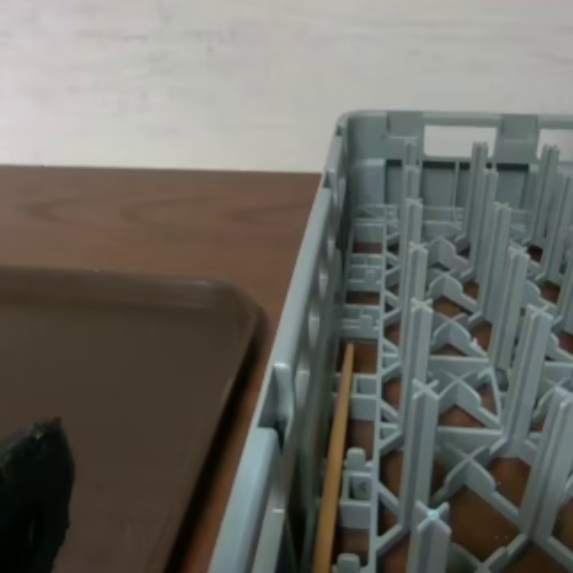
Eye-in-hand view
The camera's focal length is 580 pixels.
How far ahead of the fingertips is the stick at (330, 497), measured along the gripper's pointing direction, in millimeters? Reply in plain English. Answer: The along-axis distance from the fingertips to the stick at (330, 497) works out to 115 millimetres.
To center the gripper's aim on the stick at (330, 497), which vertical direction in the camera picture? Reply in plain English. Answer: For pointing at the stick at (330, 497), the required shift in the wrist image is down.
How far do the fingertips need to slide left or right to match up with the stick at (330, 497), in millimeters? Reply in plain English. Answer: The lateral shift required before the jaws line up with the stick at (330, 497) is 6 millimetres left.
